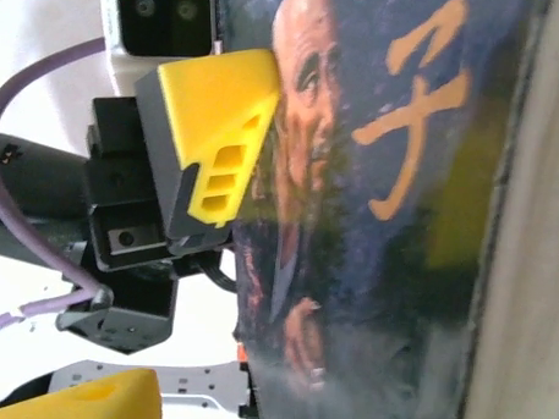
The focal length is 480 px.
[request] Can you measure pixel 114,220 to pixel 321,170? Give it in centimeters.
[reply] 11.6 cm
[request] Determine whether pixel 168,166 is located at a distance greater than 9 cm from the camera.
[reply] Yes
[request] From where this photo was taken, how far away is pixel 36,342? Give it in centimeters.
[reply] 33.8 cm
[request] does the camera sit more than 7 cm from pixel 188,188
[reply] Yes
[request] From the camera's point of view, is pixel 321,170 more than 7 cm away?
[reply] Yes
